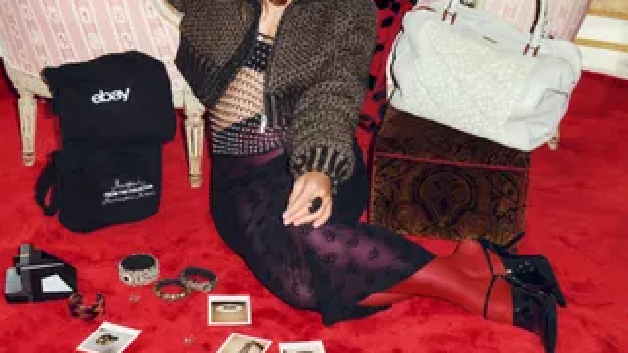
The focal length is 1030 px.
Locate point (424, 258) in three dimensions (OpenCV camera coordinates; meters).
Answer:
(0.28, 0.21, 2.64)

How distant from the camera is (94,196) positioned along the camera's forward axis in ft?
10.2

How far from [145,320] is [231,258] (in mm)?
384

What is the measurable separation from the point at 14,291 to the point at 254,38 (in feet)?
3.10

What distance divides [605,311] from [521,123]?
56 cm

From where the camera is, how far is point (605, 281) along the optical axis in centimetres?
298

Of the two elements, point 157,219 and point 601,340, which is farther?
point 157,219

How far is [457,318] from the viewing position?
2776 millimetres

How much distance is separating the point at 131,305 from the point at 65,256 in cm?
34

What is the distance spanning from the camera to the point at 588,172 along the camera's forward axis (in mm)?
3572

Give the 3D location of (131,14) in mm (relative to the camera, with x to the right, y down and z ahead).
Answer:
(-558, -495, 3147)

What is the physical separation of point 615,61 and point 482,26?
1866 millimetres

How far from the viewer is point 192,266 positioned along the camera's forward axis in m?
3.01

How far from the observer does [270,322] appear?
2.76m

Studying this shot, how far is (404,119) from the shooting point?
300cm

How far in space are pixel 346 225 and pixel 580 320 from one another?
2.32 ft

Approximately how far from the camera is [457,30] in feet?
9.50

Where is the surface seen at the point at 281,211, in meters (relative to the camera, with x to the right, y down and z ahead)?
(-0.08, 0.09, 2.71)

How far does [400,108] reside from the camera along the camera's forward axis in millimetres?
3004

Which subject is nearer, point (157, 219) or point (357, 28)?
point (357, 28)
